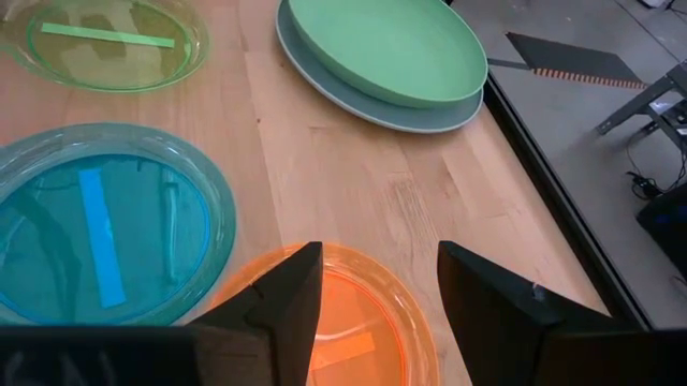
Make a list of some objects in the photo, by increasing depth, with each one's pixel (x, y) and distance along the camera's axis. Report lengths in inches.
blue transparent plate: [101, 223]; 8.8 in
orange plate: [371, 330]; 9.7 in
green bowl: [98, 45]; 11.7 in
gray plate: [381, 113]; 13.6 in
green bowl: [420, 54]; 17.3 in

